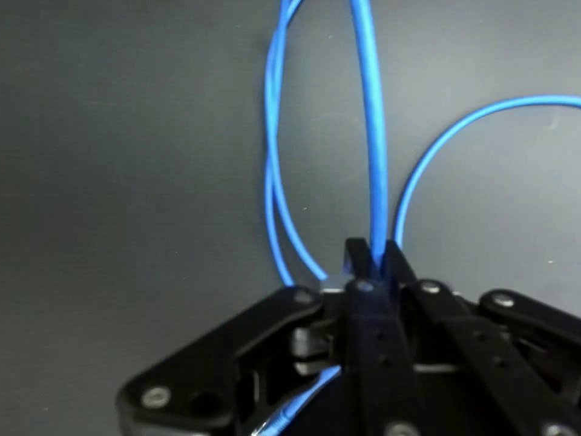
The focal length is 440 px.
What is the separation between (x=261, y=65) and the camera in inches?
13.43

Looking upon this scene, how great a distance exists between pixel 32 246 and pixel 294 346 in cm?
34.0

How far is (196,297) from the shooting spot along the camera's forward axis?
1.182 feet

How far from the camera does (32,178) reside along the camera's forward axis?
374 mm

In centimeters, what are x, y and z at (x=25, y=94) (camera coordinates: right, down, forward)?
(-22.0, -10.3, 37.1)

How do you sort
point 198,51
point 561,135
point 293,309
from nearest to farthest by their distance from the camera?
1. point 293,309
2. point 561,135
3. point 198,51

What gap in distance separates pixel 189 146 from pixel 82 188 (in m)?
0.098

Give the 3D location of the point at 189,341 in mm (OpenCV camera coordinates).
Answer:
(-83, 101, 364)

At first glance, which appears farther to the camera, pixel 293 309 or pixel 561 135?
pixel 561 135

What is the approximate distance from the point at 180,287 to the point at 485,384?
0.307 meters

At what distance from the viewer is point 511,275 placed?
0.324 m

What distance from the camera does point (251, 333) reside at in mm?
104

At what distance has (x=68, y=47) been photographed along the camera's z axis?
36.4 cm

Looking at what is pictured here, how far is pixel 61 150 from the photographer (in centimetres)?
36.9

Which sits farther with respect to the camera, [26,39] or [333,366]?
[26,39]

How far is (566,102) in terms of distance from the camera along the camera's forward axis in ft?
1.023

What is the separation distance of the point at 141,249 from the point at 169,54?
0.158 meters
